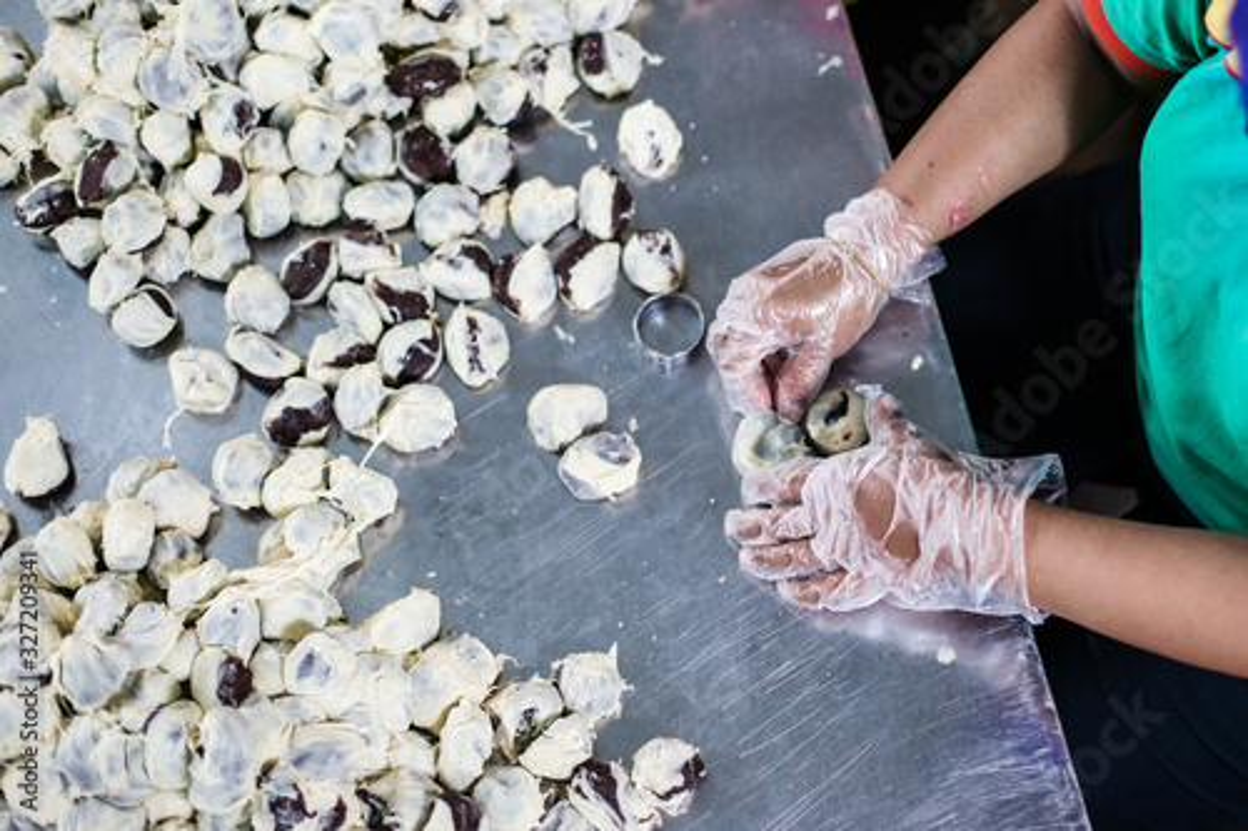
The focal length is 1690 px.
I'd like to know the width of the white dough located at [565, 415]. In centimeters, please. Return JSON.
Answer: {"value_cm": 3.3}
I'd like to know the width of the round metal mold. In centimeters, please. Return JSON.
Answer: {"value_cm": 4.1}
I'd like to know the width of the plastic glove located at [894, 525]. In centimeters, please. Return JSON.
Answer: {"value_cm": 10.8}
